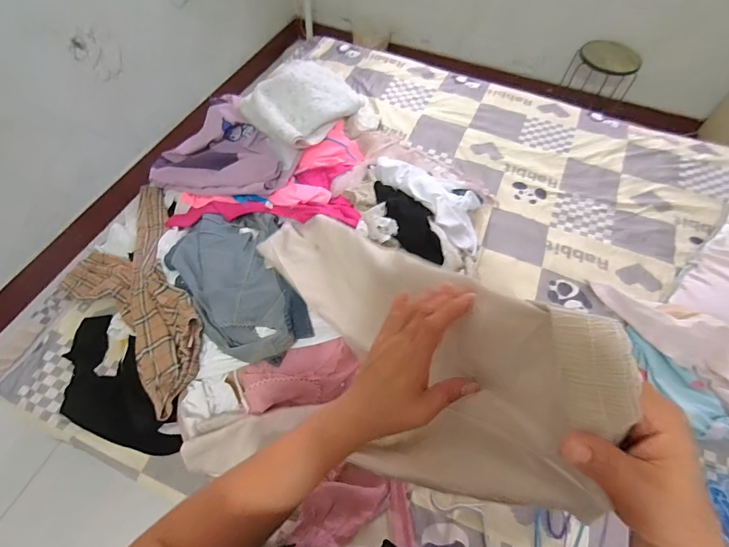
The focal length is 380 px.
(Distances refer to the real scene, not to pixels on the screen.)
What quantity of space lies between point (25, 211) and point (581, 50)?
7.783 ft

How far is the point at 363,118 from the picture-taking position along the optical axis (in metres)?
1.340

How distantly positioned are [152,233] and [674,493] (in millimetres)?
1187

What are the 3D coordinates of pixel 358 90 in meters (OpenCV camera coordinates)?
(-0.025, -0.721, 1.495)

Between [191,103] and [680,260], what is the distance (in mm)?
2154

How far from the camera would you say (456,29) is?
2152 mm

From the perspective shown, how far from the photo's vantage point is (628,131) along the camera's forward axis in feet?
4.719

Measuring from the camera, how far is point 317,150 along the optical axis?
46.64 inches

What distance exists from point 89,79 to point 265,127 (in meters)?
0.804

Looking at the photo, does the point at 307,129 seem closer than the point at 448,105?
Yes

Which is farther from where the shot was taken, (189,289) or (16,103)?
(16,103)

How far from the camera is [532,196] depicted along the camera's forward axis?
1268mm

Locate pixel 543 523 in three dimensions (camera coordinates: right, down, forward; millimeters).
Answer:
(360, 503, 775)

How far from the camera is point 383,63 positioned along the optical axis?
1599mm

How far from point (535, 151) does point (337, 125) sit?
0.715m

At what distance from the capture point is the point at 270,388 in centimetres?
78.9

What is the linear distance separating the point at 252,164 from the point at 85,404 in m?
0.720

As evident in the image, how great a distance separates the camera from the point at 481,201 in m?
1.233

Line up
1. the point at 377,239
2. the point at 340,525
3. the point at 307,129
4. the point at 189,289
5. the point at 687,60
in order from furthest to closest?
the point at 687,60 → the point at 307,129 → the point at 377,239 → the point at 189,289 → the point at 340,525

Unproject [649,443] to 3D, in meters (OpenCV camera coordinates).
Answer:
(0.160, 0.095, 0.215)

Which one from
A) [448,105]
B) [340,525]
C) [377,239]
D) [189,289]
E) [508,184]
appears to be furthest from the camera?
[448,105]

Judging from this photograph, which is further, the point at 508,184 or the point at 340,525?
the point at 508,184

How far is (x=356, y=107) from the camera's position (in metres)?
1.306
